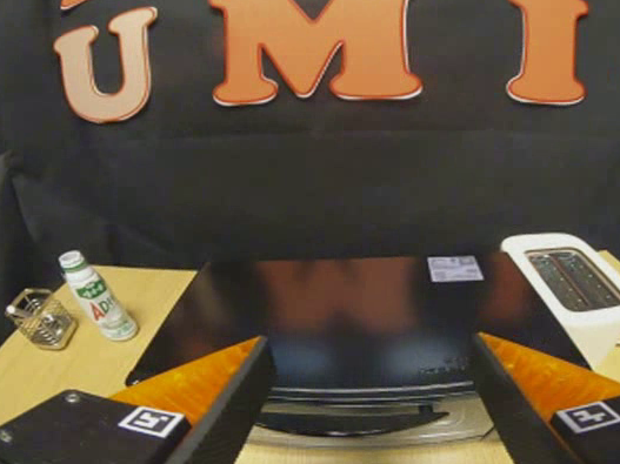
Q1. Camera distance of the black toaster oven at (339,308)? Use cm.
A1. About 33.2 cm.

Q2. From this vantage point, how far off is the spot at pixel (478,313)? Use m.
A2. About 0.299 m.

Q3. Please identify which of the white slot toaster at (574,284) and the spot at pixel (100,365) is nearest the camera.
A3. The white slot toaster at (574,284).

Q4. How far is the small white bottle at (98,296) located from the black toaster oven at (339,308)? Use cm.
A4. About 38.6 cm.

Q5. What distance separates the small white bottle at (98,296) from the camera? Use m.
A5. About 0.504 m.

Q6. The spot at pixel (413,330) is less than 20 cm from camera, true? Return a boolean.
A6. False

